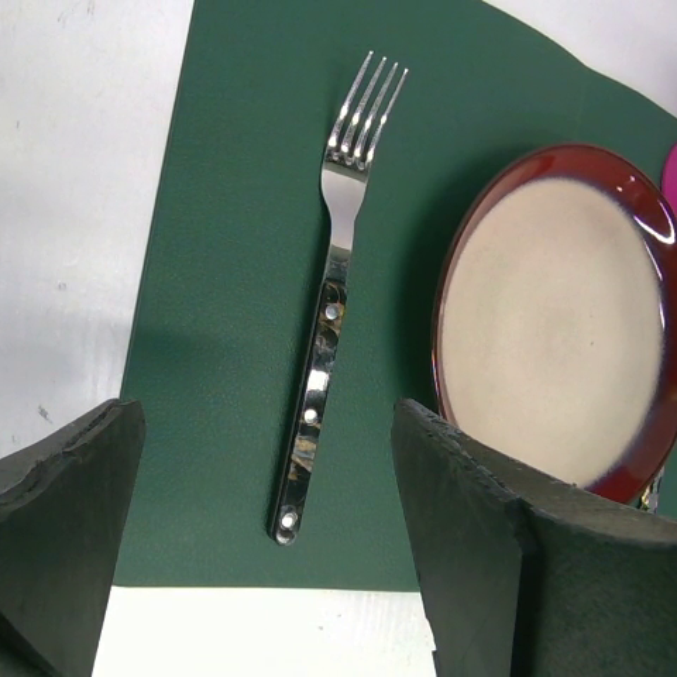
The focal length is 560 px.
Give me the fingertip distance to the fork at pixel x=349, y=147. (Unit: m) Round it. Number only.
0.15
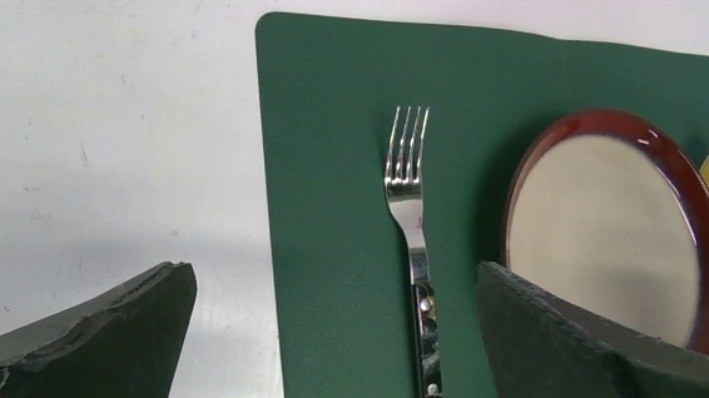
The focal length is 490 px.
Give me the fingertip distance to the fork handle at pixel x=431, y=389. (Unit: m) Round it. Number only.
0.15
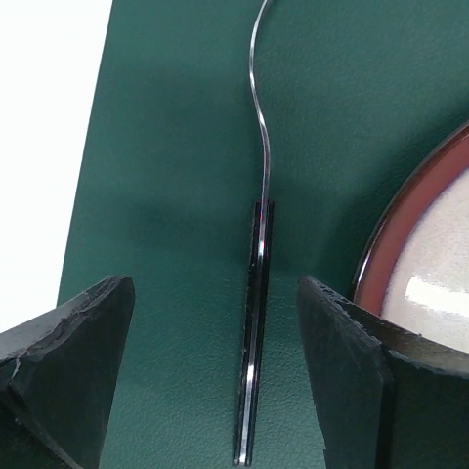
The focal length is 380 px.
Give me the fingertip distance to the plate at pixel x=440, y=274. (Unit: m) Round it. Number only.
0.09
